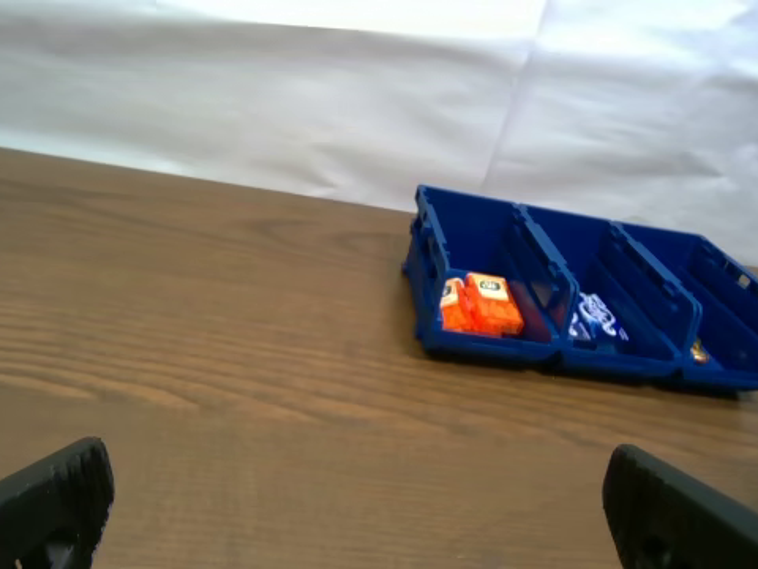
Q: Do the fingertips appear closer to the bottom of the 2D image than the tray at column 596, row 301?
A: Yes.
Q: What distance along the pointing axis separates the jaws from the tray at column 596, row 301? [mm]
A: Close to 339mm.
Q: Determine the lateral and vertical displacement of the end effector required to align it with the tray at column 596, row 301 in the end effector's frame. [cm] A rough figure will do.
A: Shift 20cm right and 14cm down.
